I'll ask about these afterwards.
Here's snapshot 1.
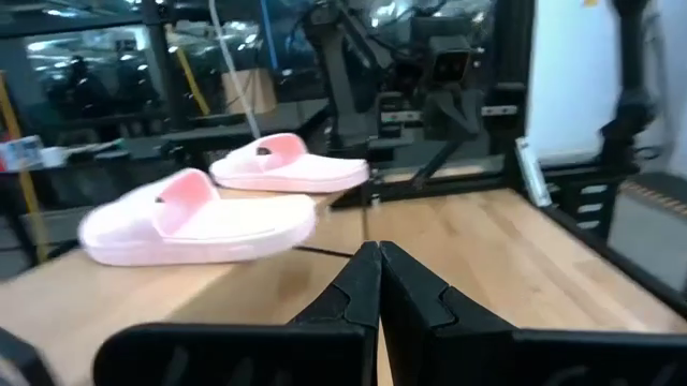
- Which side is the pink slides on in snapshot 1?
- Left.
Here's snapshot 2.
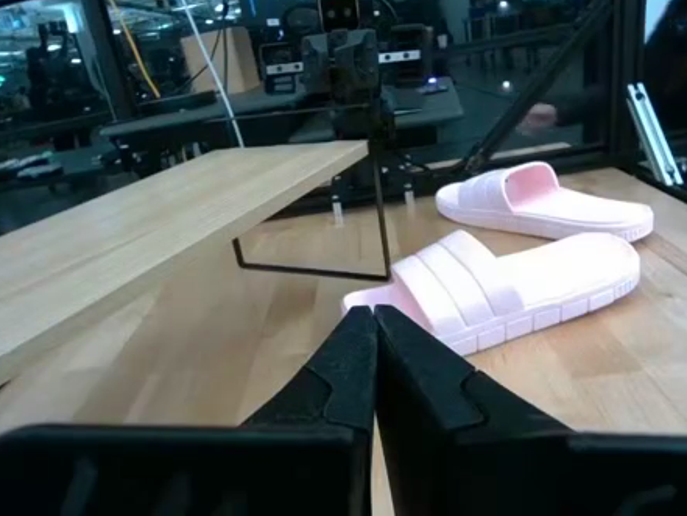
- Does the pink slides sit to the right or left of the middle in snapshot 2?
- Right.
